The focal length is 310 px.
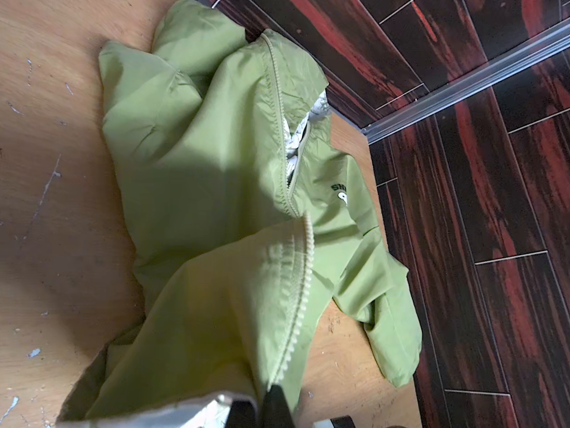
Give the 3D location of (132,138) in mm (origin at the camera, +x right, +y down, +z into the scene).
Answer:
(-136, -63, 264)

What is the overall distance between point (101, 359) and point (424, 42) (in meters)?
0.684

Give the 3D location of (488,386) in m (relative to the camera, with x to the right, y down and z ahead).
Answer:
(0.381, 0.306, 0.606)

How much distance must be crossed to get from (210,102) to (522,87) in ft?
2.189

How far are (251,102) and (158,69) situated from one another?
0.104m

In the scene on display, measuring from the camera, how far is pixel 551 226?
59.8cm

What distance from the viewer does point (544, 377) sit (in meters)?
0.560

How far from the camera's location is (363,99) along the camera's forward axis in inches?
29.26

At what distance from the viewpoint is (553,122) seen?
2.060ft

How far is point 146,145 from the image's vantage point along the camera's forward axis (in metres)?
0.265

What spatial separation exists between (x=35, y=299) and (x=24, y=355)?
3.6 cm

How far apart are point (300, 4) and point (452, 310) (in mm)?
614

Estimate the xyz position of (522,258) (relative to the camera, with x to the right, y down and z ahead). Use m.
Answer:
(0.438, 0.080, 0.612)

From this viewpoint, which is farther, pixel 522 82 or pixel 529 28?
pixel 522 82

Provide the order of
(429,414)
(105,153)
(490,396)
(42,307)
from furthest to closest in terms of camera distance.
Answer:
(429,414) > (490,396) > (105,153) > (42,307)

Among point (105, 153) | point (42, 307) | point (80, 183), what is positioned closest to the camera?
point (42, 307)

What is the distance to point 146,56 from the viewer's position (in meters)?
0.288

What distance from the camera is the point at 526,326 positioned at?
1.931 ft

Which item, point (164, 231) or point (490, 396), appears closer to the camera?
point (164, 231)

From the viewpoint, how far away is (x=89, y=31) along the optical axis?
300 mm

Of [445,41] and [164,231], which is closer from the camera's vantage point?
[164,231]

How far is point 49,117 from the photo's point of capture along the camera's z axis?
0.247 meters

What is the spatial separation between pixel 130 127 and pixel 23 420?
0.723 feet
